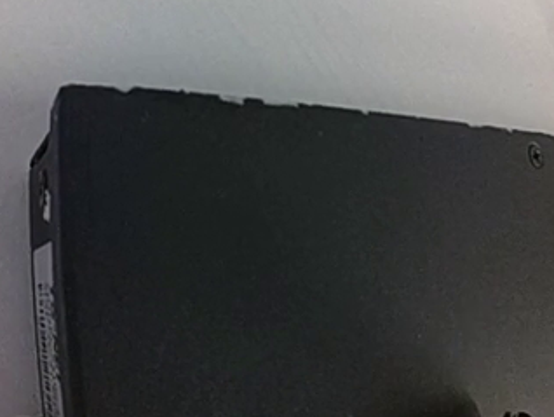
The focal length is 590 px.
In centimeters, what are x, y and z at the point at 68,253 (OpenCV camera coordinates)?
(-2.6, 0.6, 7.1)

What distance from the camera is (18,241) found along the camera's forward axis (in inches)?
4.23

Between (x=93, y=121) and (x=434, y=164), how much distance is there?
62mm

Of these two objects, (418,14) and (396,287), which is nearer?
(396,287)

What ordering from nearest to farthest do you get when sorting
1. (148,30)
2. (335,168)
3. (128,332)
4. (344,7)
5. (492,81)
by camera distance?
(128,332), (335,168), (148,30), (344,7), (492,81)

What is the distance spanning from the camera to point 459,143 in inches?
4.36

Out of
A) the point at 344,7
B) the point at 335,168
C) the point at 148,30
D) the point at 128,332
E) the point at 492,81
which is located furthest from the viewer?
the point at 492,81

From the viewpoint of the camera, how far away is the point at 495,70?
19.8cm

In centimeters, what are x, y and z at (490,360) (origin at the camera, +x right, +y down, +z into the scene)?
(4.0, 2.9, 10.6)

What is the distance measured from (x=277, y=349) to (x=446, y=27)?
0.14 m

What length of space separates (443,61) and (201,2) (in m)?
0.09

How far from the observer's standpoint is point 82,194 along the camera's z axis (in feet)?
0.24

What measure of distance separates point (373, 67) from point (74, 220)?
4.54 inches

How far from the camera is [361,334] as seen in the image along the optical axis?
0.299 feet

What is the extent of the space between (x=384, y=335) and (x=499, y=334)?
3.0cm

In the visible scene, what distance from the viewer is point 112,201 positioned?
75 millimetres

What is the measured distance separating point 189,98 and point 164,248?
0.02 m

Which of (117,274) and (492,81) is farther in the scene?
(492,81)

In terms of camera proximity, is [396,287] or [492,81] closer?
[396,287]

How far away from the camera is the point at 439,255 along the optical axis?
0.10 metres

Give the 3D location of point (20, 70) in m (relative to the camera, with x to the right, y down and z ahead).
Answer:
(-0.053, -0.028, 0.112)

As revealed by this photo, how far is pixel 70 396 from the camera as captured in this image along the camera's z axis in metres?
0.07

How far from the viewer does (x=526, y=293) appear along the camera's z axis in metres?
0.12
